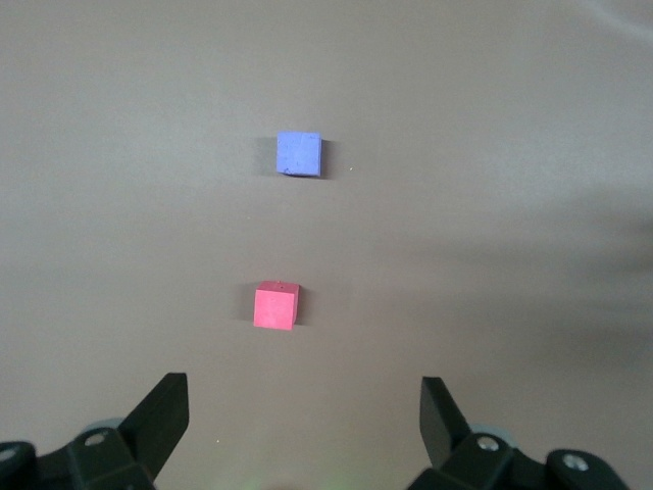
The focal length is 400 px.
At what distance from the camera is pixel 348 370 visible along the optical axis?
2.225 feet

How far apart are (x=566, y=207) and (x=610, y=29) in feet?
0.883

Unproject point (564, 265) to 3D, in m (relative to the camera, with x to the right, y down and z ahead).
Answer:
(0.383, 0.027, 0.640)

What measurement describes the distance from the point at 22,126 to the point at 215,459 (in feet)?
2.148

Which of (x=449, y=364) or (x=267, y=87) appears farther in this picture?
(x=449, y=364)

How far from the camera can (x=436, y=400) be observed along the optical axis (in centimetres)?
13.0

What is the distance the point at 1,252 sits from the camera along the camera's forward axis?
0.667 m

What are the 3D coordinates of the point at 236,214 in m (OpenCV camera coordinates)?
(-0.153, -0.056, 0.646)

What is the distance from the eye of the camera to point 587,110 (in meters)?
0.605

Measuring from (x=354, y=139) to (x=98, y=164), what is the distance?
41.9 cm

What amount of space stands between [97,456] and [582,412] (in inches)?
31.22

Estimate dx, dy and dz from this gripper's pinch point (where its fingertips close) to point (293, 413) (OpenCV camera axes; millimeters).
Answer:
(-54, 227, 529)

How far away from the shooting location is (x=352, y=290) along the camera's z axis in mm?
658

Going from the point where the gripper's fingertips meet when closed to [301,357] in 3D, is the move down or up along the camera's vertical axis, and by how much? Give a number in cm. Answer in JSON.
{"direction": "down", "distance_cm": 12.4}

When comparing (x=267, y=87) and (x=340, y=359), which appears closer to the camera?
(x=267, y=87)

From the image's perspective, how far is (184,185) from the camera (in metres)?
0.642

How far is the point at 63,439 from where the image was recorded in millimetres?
715

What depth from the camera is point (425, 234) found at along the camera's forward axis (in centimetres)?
64.0

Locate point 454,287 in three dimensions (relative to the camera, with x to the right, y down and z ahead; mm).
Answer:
(206, 63, 651)

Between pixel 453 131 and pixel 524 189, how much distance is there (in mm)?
147

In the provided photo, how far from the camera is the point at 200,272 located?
26.08 inches

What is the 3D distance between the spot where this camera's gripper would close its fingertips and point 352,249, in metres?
0.490

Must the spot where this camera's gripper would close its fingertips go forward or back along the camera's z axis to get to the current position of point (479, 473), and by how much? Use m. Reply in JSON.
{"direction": "back", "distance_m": 0.071}

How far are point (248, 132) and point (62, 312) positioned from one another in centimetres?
45.0
